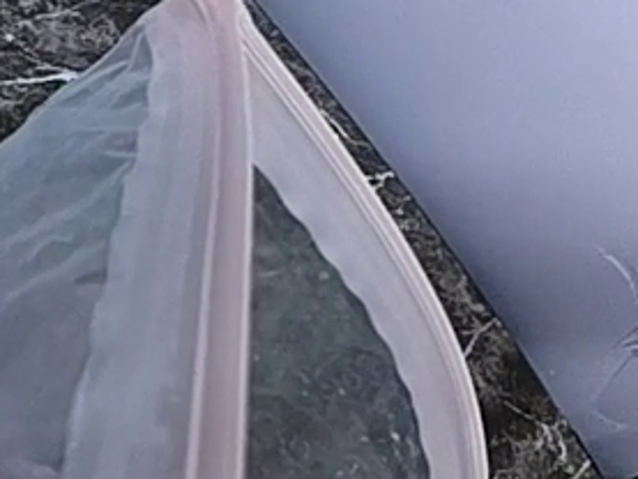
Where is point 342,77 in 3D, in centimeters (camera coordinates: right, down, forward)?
(2.8, -18.2, 88.1)

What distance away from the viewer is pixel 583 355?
0.786 metres

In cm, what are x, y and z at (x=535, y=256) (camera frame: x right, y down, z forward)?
(22.3, 1.4, 79.8)

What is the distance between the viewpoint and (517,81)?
0.771 meters

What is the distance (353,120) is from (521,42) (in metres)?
0.194

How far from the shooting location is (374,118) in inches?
34.27

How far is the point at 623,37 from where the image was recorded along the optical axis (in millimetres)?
702

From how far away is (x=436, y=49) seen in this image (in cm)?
81.2

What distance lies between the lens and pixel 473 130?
809 millimetres

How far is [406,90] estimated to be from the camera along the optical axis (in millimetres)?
841

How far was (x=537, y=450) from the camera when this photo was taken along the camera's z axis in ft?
2.213

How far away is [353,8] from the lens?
2.802 feet

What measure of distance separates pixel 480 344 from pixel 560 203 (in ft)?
0.571

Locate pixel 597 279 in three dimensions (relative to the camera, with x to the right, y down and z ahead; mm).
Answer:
(280, 34, 763)

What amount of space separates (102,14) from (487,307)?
44.5cm
